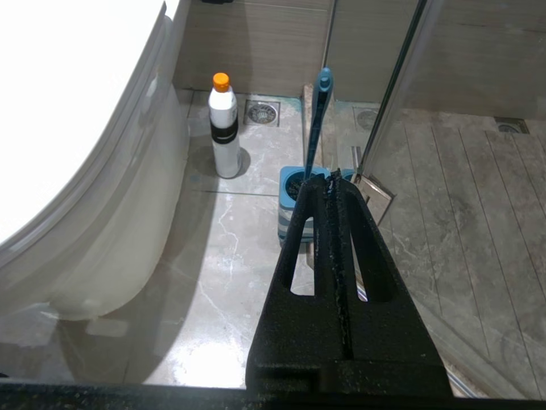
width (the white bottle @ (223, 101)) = 2.3 inches
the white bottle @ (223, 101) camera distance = 29.1 inches
